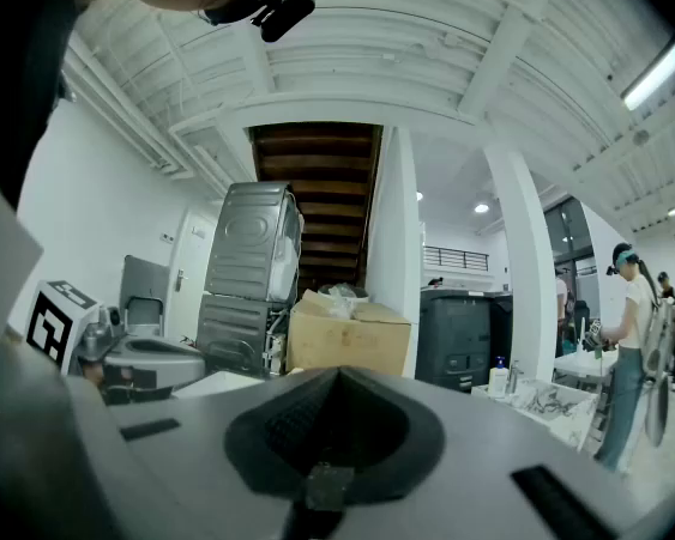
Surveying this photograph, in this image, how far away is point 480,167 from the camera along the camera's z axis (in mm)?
2195

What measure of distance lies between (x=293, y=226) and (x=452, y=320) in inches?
53.28

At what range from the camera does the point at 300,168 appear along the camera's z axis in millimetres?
1772

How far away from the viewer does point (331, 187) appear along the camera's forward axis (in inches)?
75.96

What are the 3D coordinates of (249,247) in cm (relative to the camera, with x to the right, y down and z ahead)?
(-57.2, -15.2, 111.5)

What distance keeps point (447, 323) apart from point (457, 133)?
159.0 centimetres

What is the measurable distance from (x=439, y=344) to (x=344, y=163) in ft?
6.028

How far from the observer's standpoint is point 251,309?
1031 mm

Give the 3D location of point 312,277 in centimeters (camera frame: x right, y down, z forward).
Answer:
(-39.8, 11.3, 284.2)

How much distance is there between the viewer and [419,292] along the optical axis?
3.263ft

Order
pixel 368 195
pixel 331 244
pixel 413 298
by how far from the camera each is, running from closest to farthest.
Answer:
pixel 413 298 < pixel 368 195 < pixel 331 244

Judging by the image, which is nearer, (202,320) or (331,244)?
(202,320)

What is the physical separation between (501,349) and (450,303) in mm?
672

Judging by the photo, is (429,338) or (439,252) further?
(439,252)

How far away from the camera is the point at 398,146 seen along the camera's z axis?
1.288m

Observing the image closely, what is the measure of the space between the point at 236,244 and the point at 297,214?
595 mm

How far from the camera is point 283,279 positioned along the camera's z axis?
118.4 cm

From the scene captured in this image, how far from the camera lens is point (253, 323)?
3.325ft

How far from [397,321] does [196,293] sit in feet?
10.196

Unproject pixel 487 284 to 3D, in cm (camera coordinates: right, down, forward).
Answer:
(395.4, 34.7, 396.4)

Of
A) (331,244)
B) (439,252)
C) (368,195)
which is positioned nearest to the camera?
(368,195)

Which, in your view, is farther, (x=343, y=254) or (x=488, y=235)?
(x=488, y=235)

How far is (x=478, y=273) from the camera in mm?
4011
